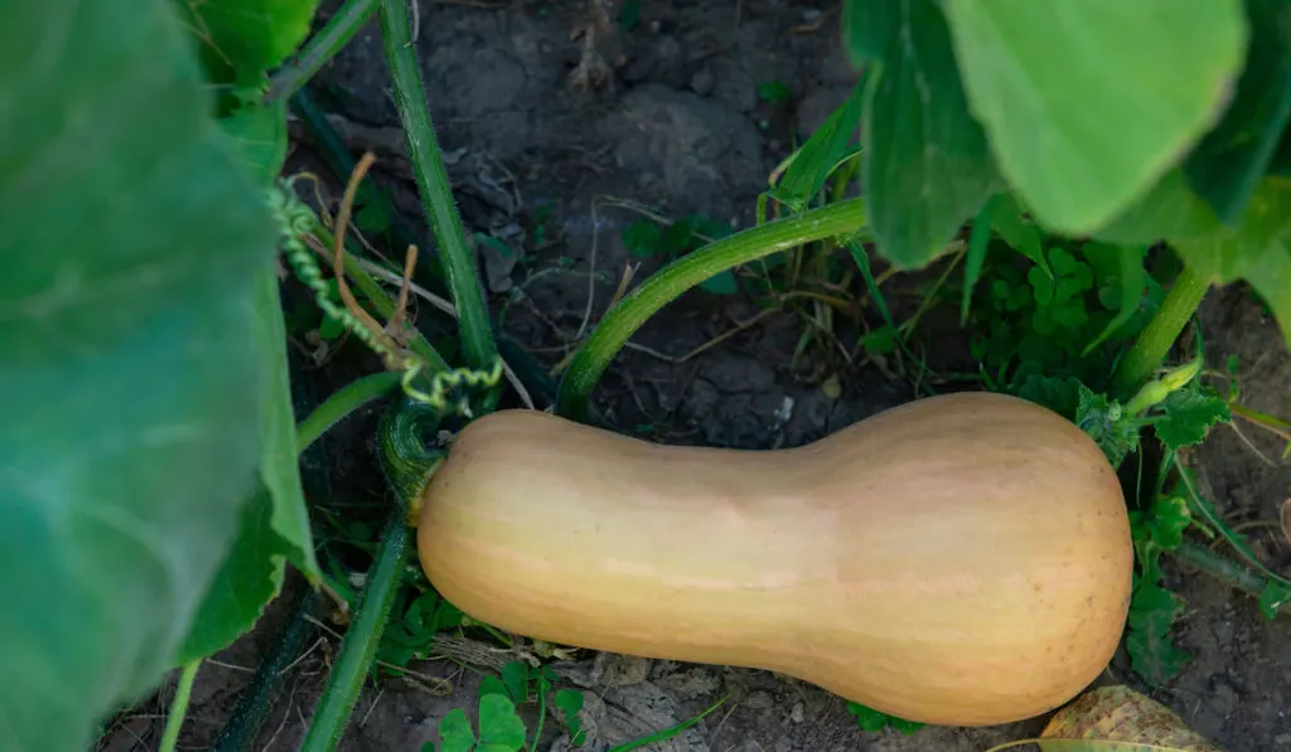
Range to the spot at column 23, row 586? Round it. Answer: Roughly 18 inches.
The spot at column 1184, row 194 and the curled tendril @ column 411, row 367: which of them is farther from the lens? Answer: The curled tendril @ column 411, row 367.
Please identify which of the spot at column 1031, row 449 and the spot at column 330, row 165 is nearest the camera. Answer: The spot at column 1031, row 449.
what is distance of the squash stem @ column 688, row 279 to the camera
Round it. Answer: Roughly 24 inches.
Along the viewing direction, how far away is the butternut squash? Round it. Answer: Roughly 24 inches.
